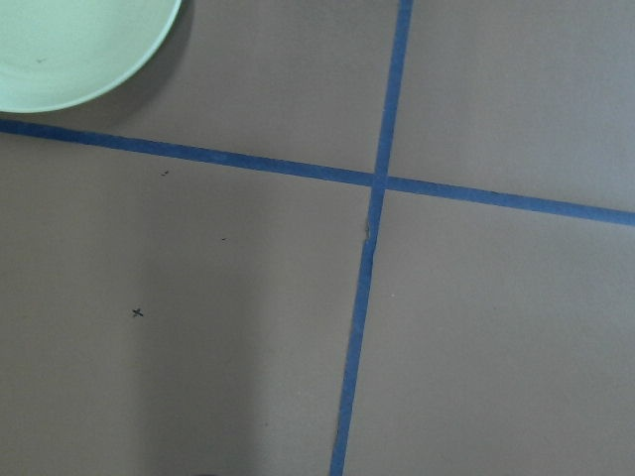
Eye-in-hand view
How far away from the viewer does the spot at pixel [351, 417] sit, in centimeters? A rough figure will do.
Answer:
36 cm
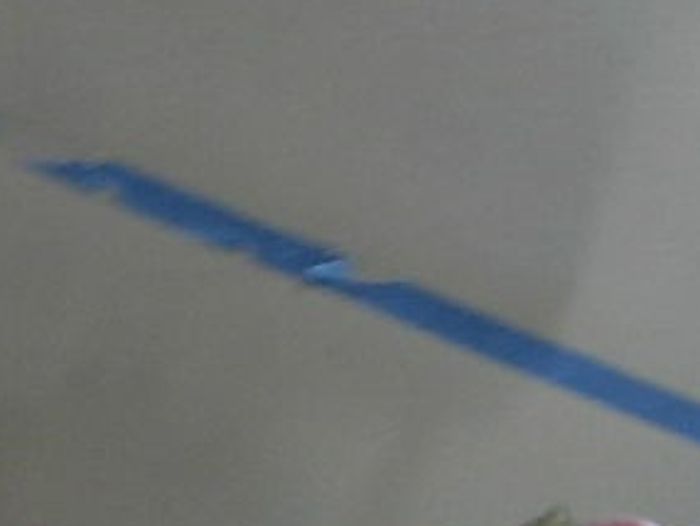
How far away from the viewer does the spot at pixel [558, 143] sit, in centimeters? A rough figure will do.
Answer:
29 cm
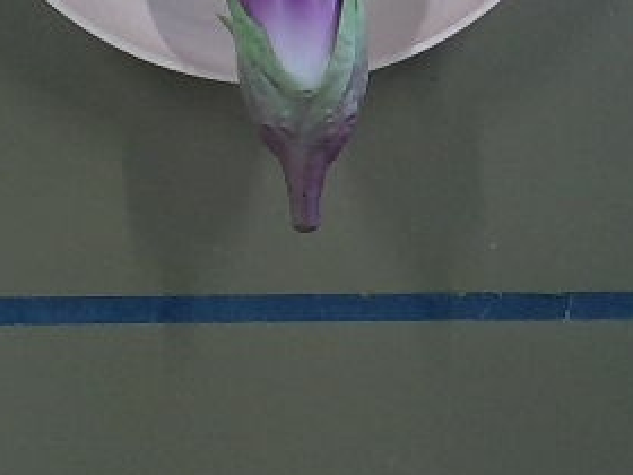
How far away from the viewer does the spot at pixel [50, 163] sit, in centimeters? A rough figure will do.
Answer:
37 cm
